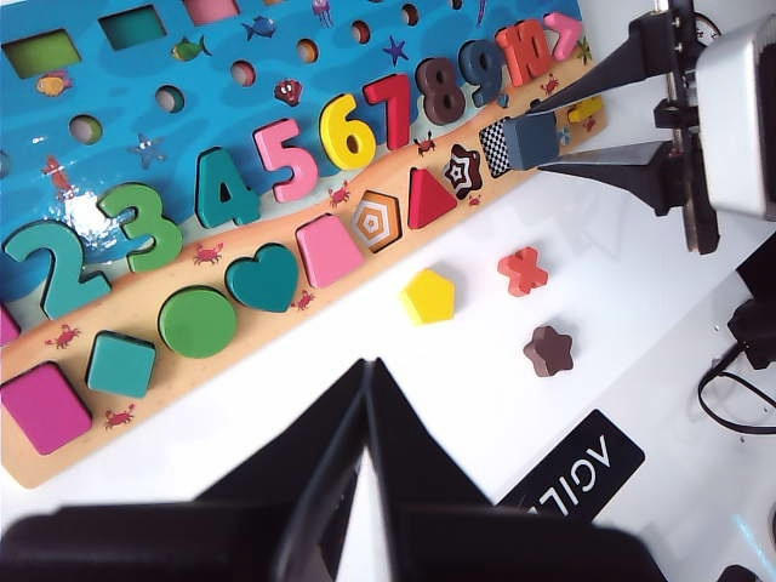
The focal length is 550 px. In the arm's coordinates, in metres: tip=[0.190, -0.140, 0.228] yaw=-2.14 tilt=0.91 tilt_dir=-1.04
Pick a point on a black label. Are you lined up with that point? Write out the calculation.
Black label: pixel (572, 471)
Going straight down, the gripper lands at: (240, 427)
Gap right in the image: about 0.259 m
Gap up in the image: about -0.023 m
Image right, in the arm's axes = (cos(yaw), sin(yaw)) = (cos(-2.14), sin(-2.14)) = (-0.539, -0.842)
Image up, in the arm's axes = (-sin(yaw), cos(yaw)) = (0.842, -0.539)
Move = gap right * image right + gap up * image up = 0.259 * (-0.539, -0.842) + (-0.023) * (0.842, -0.539) = (-0.159, -0.206) m
New position = tip + move = (0.190, -0.140) + (-0.159, -0.206) = (0.031, -0.346) m
Length of the move = sqrt((-0.159)^2 + (-0.206)^2) = 0.260 m
Lined up (within 0.02 m)? 0.260 >= 0.02, so no
